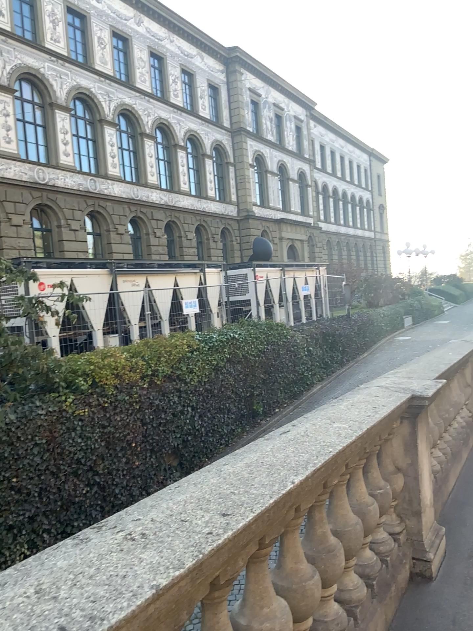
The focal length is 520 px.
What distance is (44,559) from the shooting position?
1.02m

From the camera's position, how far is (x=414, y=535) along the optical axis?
297 cm

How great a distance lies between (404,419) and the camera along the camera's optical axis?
114 inches

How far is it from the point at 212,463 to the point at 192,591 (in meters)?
0.48

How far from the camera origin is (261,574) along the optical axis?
5.29 feet

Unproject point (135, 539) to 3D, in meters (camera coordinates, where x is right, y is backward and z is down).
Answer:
(-0.21, -1.11, 0.49)

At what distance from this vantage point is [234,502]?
1336mm

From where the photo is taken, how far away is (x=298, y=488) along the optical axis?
154 centimetres

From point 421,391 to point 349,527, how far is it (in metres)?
0.96

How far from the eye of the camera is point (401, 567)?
2.66 metres

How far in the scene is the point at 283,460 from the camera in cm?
165

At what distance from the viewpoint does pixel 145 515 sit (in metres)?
1.23

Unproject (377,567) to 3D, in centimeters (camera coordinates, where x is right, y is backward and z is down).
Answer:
(67, -248, 122)

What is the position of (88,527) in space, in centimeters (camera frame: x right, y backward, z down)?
(-32, -115, 48)

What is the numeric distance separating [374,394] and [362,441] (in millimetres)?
312
